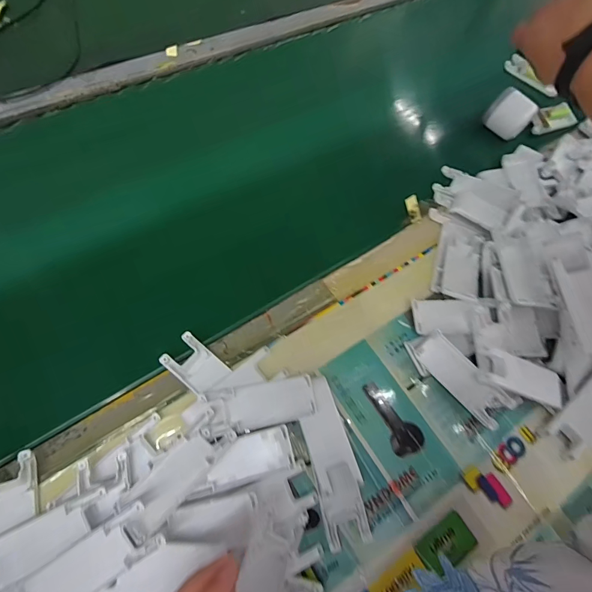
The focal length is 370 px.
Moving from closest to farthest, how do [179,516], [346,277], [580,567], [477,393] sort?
[580,567] < [179,516] < [477,393] < [346,277]

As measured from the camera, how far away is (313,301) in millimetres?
417

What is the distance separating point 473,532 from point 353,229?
433 mm

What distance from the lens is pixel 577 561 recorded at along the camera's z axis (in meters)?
0.17

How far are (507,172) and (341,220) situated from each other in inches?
9.60

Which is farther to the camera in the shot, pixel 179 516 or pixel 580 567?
pixel 179 516

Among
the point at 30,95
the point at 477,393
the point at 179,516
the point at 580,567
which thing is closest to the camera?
the point at 580,567

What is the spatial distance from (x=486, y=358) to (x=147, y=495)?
0.35 m

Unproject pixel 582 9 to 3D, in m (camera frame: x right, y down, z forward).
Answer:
(0.241, -0.240, 0.309)

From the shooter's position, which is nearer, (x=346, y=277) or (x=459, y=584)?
(x=459, y=584)

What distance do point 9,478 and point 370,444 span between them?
327 millimetres

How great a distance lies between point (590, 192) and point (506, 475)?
1.199 feet

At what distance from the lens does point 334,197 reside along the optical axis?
606 millimetres

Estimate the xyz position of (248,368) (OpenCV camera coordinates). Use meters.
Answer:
(-0.047, 0.071, 0.363)

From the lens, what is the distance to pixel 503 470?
361 millimetres

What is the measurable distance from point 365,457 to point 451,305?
0.610 feet

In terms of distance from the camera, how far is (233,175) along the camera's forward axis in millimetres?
578

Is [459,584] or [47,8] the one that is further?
[47,8]

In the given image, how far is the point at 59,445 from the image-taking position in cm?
33.7

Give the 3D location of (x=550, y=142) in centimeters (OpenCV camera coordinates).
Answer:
(38.9, -23.4, 56.1)

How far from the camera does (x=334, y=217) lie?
2.001 ft

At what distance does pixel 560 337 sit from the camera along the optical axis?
0.41 meters

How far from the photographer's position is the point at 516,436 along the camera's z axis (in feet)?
1.25
